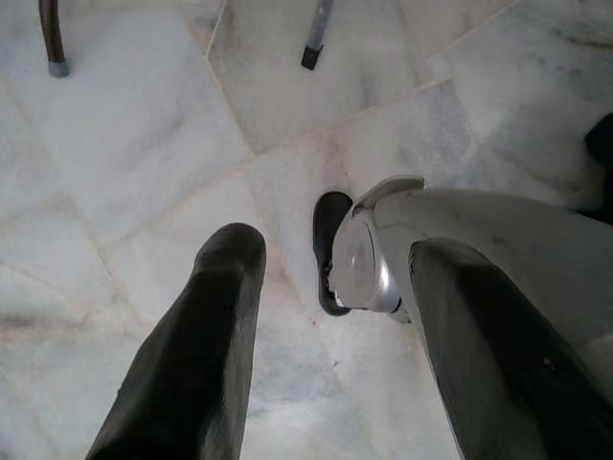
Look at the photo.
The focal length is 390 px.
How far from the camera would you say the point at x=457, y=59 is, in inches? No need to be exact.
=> 24 in
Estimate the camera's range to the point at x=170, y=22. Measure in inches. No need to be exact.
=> 23 in
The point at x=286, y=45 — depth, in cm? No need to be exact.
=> 60 cm
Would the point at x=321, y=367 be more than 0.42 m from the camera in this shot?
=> Yes
